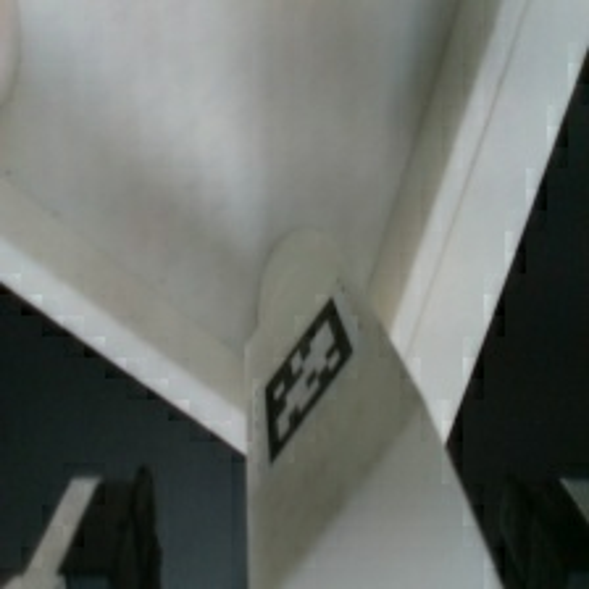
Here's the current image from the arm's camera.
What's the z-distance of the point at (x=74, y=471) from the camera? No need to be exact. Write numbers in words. fifteen centimetres
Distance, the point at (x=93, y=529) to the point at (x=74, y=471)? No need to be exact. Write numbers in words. nine centimetres
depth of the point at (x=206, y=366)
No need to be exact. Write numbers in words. thirteen centimetres
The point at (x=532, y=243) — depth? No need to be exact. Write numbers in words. sixteen centimetres
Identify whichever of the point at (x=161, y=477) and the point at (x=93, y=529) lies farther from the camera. the point at (x=161, y=477)
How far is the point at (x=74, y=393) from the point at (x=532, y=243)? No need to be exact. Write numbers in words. seventeen centimetres
